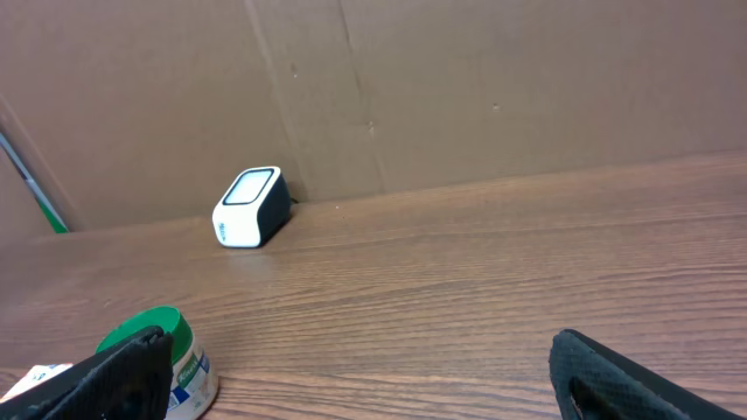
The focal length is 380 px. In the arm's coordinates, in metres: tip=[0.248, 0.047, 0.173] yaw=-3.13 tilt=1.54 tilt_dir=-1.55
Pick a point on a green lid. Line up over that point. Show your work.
Green lid: at (165, 316)
Where the gripper would land: below the image
Gap right in the image ≈ -0.201 m
Gap up in the image ≈ 0.170 m
Image right, in the arm's axes = (cos(yaw), sin(yaw)) = (cos(-3.13), sin(-3.13)) = (-1.000, -0.012)
Image up, in the arm's axes = (-sin(yaw), cos(yaw)) = (0.012, -1.000)
Move = gap right × image right + gap up × image up = -0.201 × (-1.000, -0.012) + 0.170 × (0.012, -1.000) = (0.203, -0.168) m
Target = tip + move = (0.248, 0.047) + (0.203, -0.168) = (0.451, -0.121) m
Distance to move = √(0.203² + (-0.168)²) = 0.264 m
Lined up before the move (within 0.02 m)? 0.264 ≥ 0.02, so no
